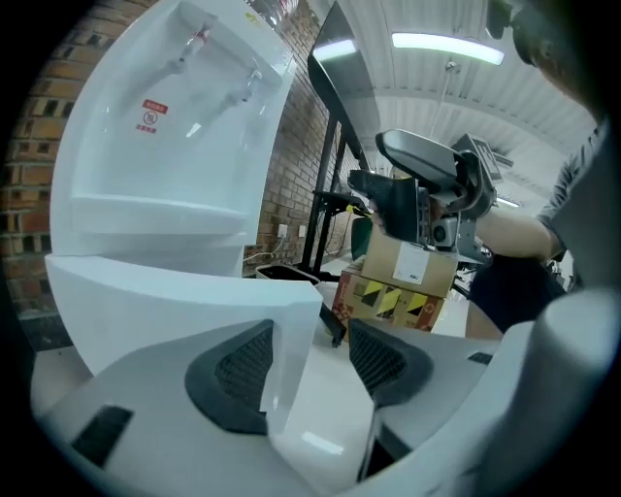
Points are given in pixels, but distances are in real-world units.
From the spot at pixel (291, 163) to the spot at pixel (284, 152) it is 3.8 in.
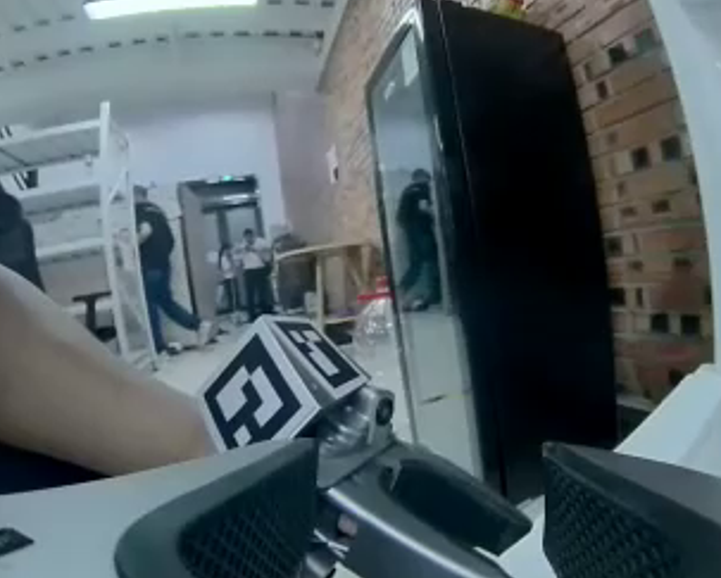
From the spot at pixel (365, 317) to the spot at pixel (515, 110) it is 29.5 in.
